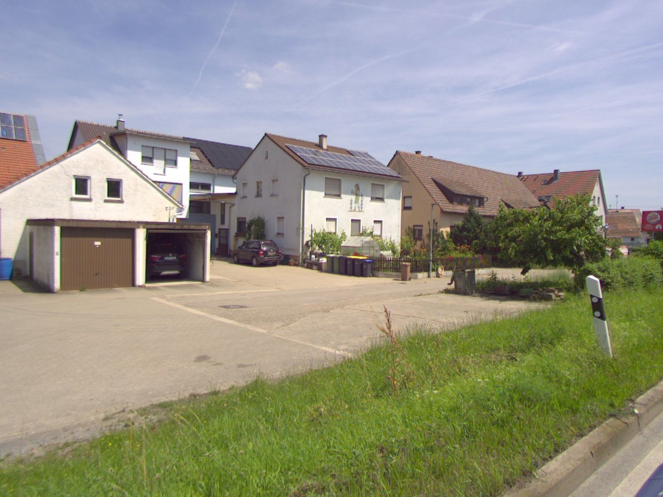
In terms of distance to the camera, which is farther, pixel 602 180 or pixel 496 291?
pixel 602 180

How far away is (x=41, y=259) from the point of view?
55.7 feet

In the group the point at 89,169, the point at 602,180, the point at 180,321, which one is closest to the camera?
the point at 180,321

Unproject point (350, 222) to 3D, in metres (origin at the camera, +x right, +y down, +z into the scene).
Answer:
(1.36, -1.87, 33.44)

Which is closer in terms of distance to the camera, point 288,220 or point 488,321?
point 488,321

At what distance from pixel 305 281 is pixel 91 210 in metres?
11.0

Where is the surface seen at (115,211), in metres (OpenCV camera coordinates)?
(-10.90, -1.80, 22.25)

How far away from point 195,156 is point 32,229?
879 inches

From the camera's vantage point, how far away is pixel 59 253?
51.0 feet

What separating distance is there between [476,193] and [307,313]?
119 feet

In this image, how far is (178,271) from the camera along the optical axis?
1945 cm

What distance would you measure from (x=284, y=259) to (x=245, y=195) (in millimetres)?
7566

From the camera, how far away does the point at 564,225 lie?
15.5 metres

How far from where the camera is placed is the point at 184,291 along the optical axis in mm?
16920

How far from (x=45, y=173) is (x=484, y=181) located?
4442 centimetres

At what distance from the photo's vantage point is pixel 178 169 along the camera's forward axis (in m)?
36.3

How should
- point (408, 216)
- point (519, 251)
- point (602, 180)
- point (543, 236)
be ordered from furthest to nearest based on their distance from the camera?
point (602, 180)
point (408, 216)
point (519, 251)
point (543, 236)

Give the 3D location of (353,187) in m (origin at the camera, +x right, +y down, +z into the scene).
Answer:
(1.62, -4.38, 33.46)

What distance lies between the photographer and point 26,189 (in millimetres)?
19647

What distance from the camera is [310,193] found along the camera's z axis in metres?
30.7

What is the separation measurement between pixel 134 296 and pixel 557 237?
14.5m

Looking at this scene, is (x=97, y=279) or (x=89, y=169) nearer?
(x=97, y=279)

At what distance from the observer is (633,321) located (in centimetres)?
723
